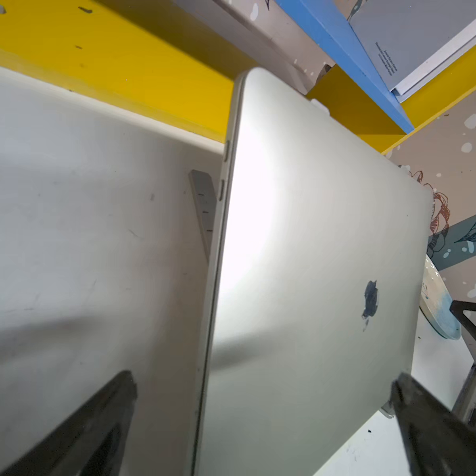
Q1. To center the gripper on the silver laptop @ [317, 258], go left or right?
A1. right

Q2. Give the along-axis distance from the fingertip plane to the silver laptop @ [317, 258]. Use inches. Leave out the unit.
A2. 2.7

